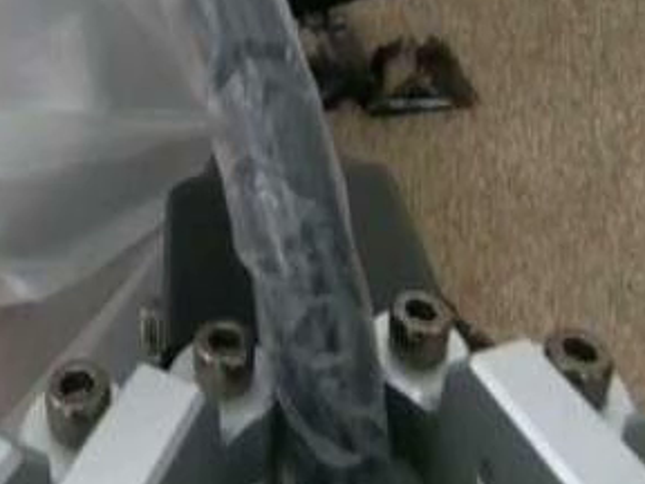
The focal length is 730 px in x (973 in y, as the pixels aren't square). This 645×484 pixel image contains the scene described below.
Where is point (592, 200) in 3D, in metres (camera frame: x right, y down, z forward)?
(0.145, -0.019, 0.435)

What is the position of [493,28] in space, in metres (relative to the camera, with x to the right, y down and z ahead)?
(0.104, -0.101, 0.473)

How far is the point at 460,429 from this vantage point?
88mm

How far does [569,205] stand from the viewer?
1.430 feet

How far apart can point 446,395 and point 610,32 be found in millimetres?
414

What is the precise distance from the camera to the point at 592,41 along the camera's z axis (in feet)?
1.51

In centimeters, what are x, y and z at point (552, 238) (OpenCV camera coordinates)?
(12.3, -0.3, 43.2)

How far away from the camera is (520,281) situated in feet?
1.41

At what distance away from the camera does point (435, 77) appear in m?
0.47

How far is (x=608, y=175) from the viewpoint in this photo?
438 mm

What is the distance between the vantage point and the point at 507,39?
470 mm

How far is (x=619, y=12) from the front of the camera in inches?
18.13

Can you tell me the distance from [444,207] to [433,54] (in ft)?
0.25

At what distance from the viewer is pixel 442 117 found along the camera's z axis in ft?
1.52
